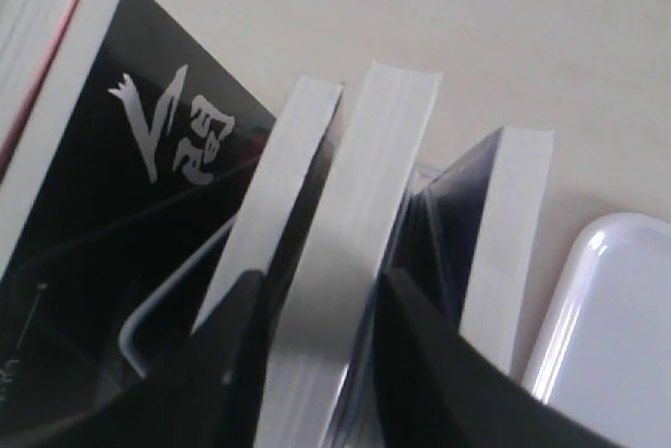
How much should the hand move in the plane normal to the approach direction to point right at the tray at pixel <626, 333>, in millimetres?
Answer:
161 mm right, then 119 mm down
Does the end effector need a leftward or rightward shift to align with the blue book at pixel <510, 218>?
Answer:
right
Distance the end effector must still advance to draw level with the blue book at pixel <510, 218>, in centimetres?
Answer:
approximately 1.2 cm
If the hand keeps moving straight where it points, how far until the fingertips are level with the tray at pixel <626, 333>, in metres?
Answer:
approximately 0.147 m
